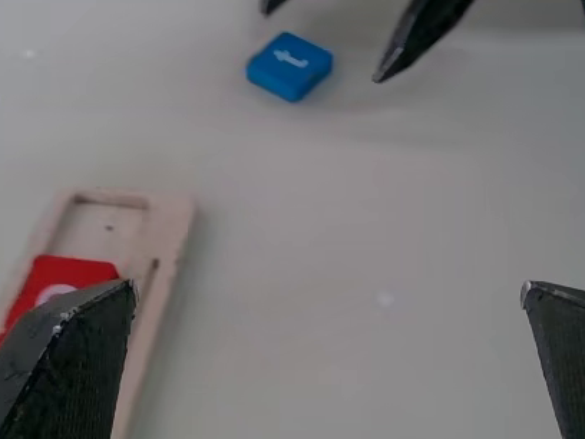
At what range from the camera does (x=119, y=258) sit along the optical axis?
20.3 centimetres

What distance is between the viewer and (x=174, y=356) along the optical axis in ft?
0.593

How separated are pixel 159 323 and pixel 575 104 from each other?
0.662 ft

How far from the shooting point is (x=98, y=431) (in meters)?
0.079

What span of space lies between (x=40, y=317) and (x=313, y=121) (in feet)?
0.619

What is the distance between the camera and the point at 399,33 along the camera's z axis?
23.9cm

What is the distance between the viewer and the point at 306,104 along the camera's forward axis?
25.5 cm

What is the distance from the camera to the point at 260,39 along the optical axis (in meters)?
0.284

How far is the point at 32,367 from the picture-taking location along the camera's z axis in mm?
64

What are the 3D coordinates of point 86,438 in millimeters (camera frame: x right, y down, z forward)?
(-28, 30, 75)

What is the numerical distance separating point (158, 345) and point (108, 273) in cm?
3.1

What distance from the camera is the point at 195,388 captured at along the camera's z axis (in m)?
0.174

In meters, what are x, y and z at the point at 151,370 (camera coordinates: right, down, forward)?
(-0.045, 0.049, 0.177)

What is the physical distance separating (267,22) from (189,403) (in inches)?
7.87

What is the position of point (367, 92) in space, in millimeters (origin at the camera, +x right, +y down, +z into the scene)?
(34, -57, 259)

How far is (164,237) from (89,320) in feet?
0.432

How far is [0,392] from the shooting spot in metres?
0.060

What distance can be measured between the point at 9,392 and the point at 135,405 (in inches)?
4.62
